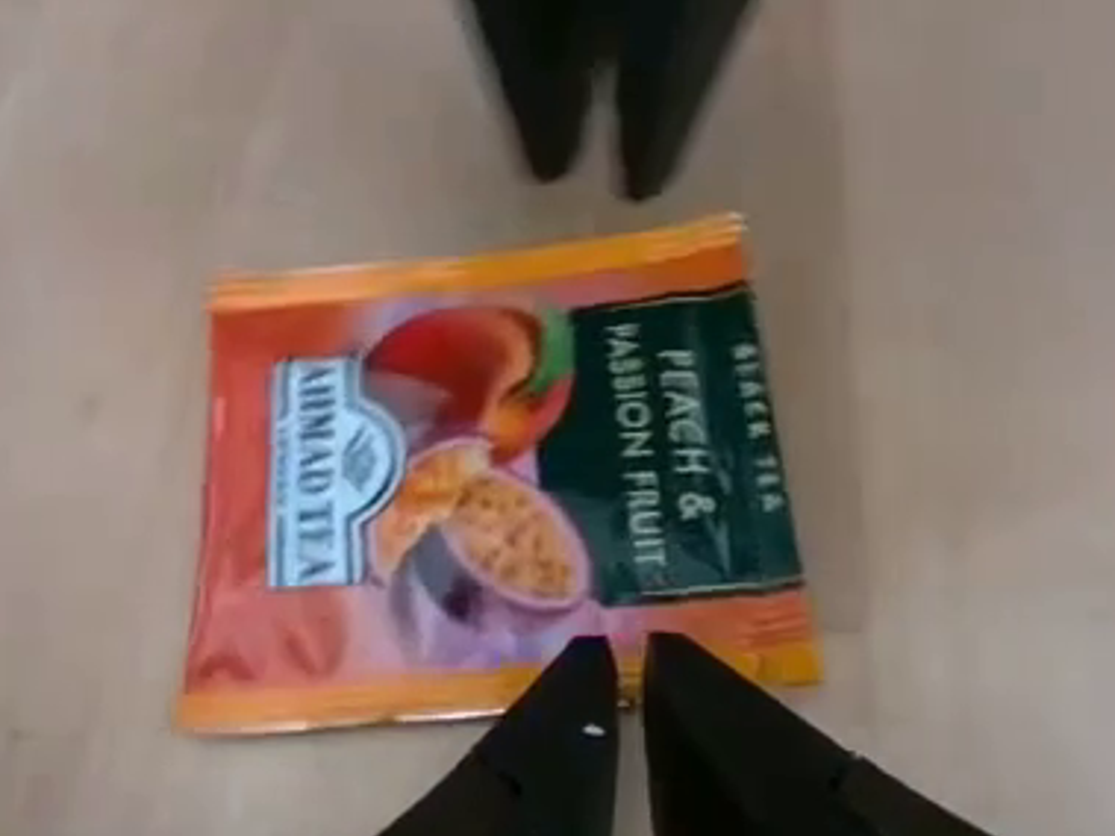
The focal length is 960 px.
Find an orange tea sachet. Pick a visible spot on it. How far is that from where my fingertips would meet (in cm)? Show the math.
Where the fingertips would meet: pixel (596, 679), depth ≈ 11.0 cm
Orange tea sachet: pixel (495, 484), depth ≈ 12.7 cm
Ahead = object depth − fingertip depth = 12.7 − 11.0 = 1.7 cm
Right of the fingertips ≈ -1.2 cm
Down from the fingertips ≈ -2.3 cm
Distance = √(ahead² + right² + down²) = √(1.7² + (-1.2)² + (-2.3)²) = 3.1 cm
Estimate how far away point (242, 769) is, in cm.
11.4
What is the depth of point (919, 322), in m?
0.132
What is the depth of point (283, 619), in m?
0.121
